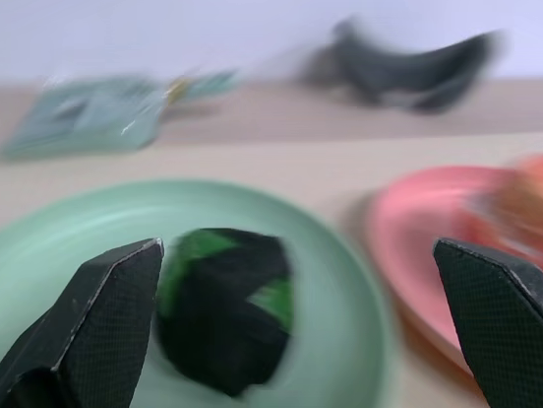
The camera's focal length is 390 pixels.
<question>Distance from camera: which is greater, point column 276, row 368 or point column 124, row 87?</question>
<answer>point column 124, row 87</answer>
<question>How far does the camera sit from point column 518, row 189?</question>
<answer>18.8 centimetres</answer>
<question>hey which is further back, point column 66, row 246 or point column 274, row 363</question>
<answer>point column 66, row 246</answer>
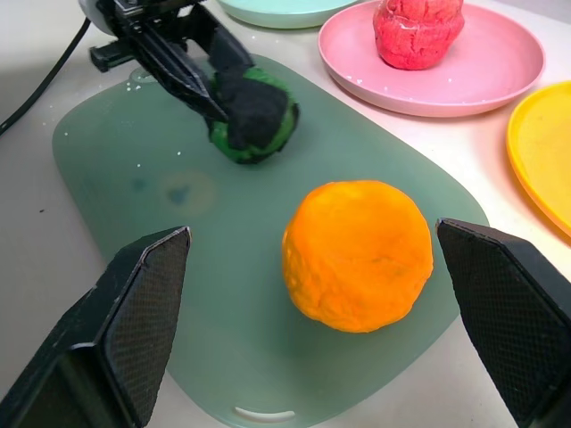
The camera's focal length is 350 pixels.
<question>Distance from camera: which is greater, point column 380, row 300 or point column 23, row 116?</question>
<answer>point column 23, row 116</answer>
<question>How far does the camera sit from point column 446, row 25?</question>
<answer>29.3 centimetres</answer>
<question>hey which is further back, point column 316, row 56 or point column 103, row 193</question>
<answer>point column 316, row 56</answer>
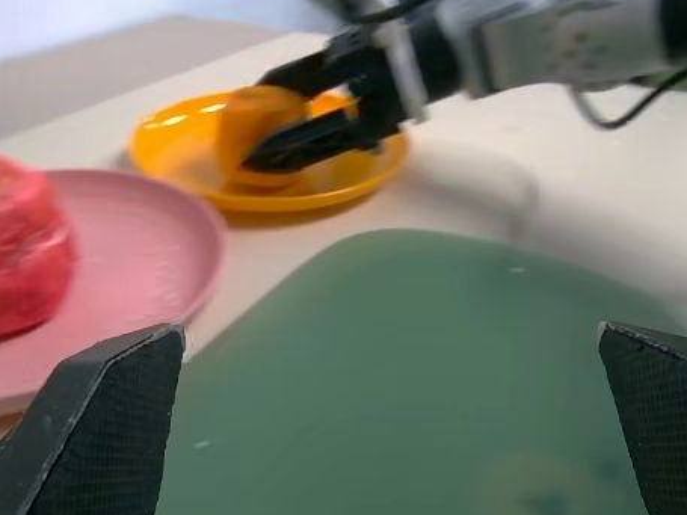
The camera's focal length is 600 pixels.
<question>Distance from camera: which is greater, point column 492, row 8 or point column 317, row 166?</question>
<answer>point column 317, row 166</answer>
<question>How far does the camera sit from point column 264, row 209?</question>
<answer>35.5 centimetres</answer>
<question>hey which is further back, point column 104, row 494 or point column 615, row 387</question>
<answer>point column 615, row 387</answer>
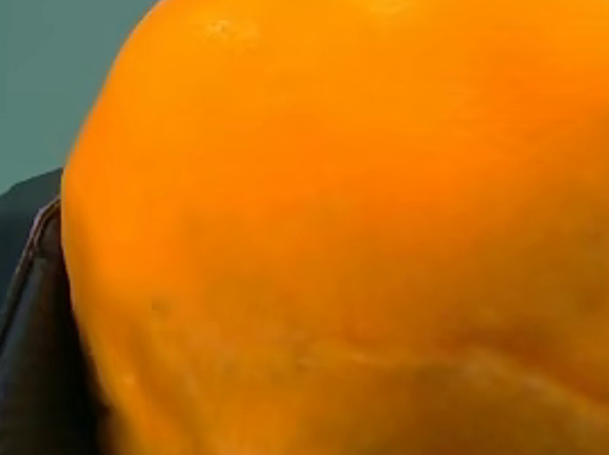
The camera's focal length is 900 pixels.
<question>How far does the camera sit from point column 179, row 295?</question>
<answer>6.5 centimetres</answer>
